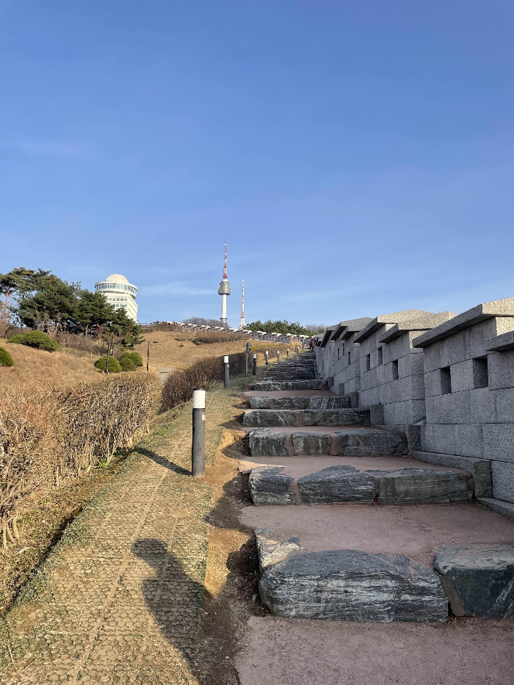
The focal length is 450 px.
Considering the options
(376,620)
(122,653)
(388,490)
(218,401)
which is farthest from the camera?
(218,401)

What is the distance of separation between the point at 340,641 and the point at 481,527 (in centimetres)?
170

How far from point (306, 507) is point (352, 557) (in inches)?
53.2

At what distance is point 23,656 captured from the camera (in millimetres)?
2188

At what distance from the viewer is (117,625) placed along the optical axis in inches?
97.2

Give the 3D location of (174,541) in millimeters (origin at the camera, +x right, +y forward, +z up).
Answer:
(-625, 3387, -1506)

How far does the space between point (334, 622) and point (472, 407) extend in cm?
256

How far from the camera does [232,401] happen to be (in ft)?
30.6

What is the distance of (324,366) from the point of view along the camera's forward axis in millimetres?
14078

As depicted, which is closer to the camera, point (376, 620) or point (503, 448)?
point (376, 620)

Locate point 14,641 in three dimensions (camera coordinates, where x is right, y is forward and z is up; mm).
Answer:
(-1234, 2275, -1519)

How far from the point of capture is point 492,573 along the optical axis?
9.02 feet

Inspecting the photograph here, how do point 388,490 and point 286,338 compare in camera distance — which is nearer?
point 388,490

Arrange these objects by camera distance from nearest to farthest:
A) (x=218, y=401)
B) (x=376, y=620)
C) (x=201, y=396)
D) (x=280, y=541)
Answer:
(x=376, y=620), (x=280, y=541), (x=201, y=396), (x=218, y=401)

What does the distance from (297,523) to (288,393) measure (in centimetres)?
750

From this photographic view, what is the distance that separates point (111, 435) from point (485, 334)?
4.81 meters

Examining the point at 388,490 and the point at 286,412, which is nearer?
the point at 388,490

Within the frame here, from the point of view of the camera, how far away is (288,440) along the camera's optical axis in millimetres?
5988

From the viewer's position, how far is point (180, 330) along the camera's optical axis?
52000 mm

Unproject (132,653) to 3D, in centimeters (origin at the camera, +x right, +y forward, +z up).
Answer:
(-63, 228, -158)

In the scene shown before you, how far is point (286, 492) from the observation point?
14.9ft

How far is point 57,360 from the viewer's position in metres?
22.6

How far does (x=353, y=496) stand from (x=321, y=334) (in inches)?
403
